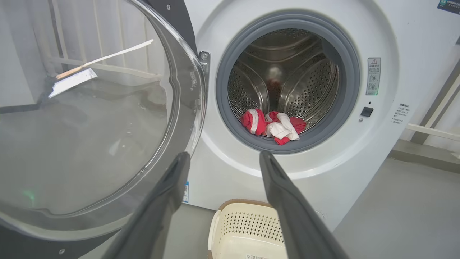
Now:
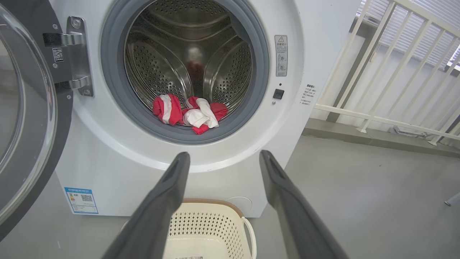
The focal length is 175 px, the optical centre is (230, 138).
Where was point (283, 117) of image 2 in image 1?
[370, 134]
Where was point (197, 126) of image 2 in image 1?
[280, 137]
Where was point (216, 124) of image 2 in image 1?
[297, 137]
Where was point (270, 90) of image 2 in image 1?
[358, 107]
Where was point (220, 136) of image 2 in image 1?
[301, 148]
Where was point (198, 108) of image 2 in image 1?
[278, 121]
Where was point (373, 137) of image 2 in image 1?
out of view
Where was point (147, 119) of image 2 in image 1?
[240, 129]
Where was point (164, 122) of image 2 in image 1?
[251, 132]
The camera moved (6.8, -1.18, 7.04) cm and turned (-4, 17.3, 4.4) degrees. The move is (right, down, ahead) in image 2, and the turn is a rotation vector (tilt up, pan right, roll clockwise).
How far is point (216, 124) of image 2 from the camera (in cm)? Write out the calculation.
Same point in image 1: (297, 137)
Lens distortion: small
Corrected for the turn = (297, 137) rotated by (4, -17.3, -4.4) degrees = (241, 122)
Shift in x = 241 - 216 = 25 px
Pixels from centre = 241 - 230 = 11 px
Depth = (focal length * move right - pixels from centre * move ahead) / shift = (175 * 6.8 - 11 * 7.04) / 25 = (1190 - 77.44) / 25 = 1112.56 / 25 = 44.5 cm
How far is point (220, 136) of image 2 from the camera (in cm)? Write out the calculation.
Same point in image 1: (301, 148)
Lens distortion: small
Corrected for the turn = (301, 148) rotated by (4, -17.3, -4.4) degrees = (245, 132)
Shift in x = 245 - 220 = 25 px
Pixels from centre = 245 - 230 = 15 px
Depth = (focal length * move right - pixels from centre * move ahead) / shift = (175 * 6.8 - 15 * 7.04) / 25 = (1190 - 105.6) / 25 = 1084.4 / 25 = 43.4 cm
